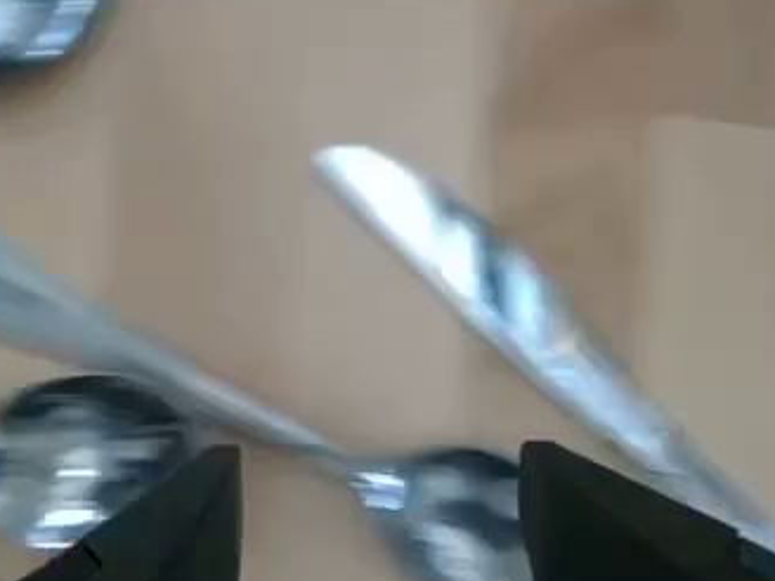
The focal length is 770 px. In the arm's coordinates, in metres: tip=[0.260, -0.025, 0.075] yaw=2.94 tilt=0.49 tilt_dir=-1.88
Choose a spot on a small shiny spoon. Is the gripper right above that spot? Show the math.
Small shiny spoon: pixel (438, 497)
Where the gripper would land: (334, 475)
Error right in the picture ≈ 0.026 m
Error up in the picture ≈ -0.005 m
Picture right, in the arm's axes = (cos(yaw), sin(yaw)) = (cos(2.94), sin(2.94)) = (-0.980, 0.200)
Picture up, in the arm's axes = (-sin(yaw), cos(yaw)) = (-0.200, -0.980)
Move = error right · picture right + error up · picture up = 0.026 · (-0.980, 0.200) + (-0.005) · (-0.200, -0.980) = (-0.024, 0.010) m
Goal = tip + move = (0.260, -0.025) + (-0.024, 0.010) = (0.236, -0.015) m
Length of the move = √((-0.024)² + 0.010²) = 0.026 m
Lined up (within 0.02 m)? 0.026 ≥ 0.02, so no
